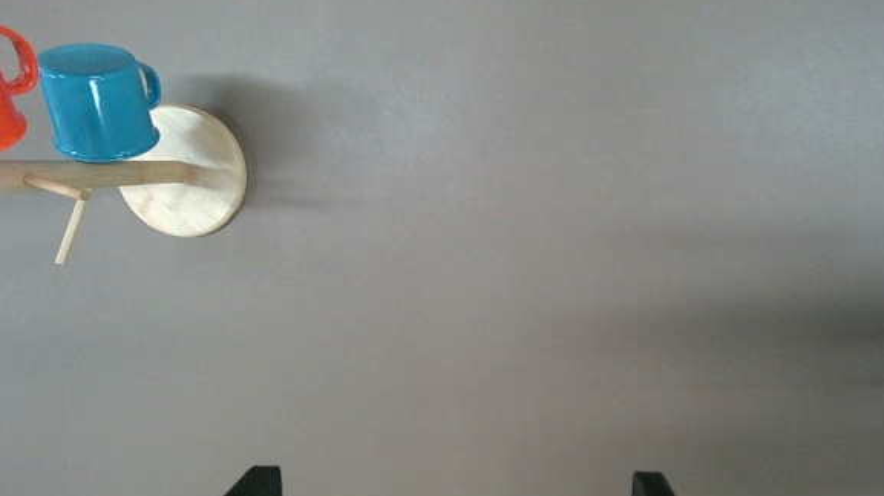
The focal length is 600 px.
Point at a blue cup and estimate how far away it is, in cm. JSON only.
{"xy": [97, 98], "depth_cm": 44.1}
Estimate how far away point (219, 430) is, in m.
0.660
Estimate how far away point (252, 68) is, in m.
0.580
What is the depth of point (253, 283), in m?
0.624
